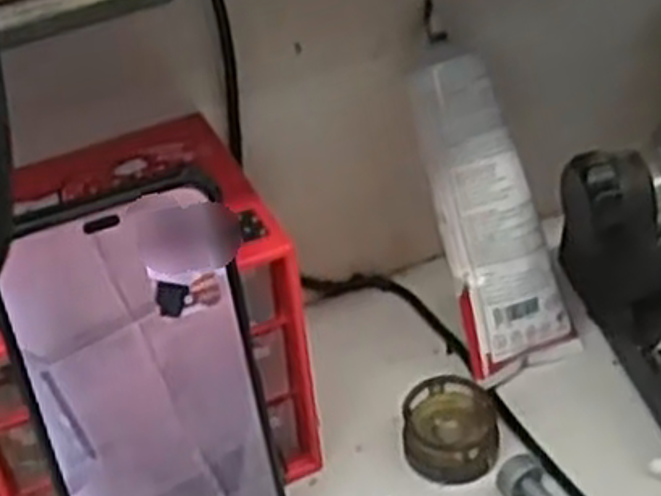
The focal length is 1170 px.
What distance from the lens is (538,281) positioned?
49.9cm

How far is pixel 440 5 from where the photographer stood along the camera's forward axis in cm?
49.7

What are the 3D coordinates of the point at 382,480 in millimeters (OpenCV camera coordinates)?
(21, 94, 474)

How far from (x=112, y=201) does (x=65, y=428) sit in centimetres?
8.4

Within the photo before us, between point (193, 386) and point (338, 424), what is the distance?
112 millimetres

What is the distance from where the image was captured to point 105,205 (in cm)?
36.0

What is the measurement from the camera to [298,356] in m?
0.444

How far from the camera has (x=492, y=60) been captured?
20.03 inches

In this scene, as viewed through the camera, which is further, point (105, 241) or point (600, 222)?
point (600, 222)

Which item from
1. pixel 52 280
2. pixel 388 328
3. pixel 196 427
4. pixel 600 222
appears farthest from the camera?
pixel 388 328

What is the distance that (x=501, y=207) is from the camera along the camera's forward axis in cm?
49.0

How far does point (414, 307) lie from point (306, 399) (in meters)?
0.113

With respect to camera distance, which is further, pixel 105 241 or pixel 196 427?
pixel 196 427

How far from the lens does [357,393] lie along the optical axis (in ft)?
1.688

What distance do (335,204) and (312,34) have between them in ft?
0.288

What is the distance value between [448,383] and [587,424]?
0.060 meters

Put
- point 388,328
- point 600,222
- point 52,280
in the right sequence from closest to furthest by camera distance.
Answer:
1. point 52,280
2. point 600,222
3. point 388,328

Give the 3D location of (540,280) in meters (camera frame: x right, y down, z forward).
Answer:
(0.089, 0.014, 0.499)

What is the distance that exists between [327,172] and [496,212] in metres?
0.083

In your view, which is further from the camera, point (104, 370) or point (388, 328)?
point (388, 328)

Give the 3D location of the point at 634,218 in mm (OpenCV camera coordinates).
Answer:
(120, -11, 465)

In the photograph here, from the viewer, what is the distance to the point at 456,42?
1.642 feet

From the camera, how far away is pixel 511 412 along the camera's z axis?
494mm
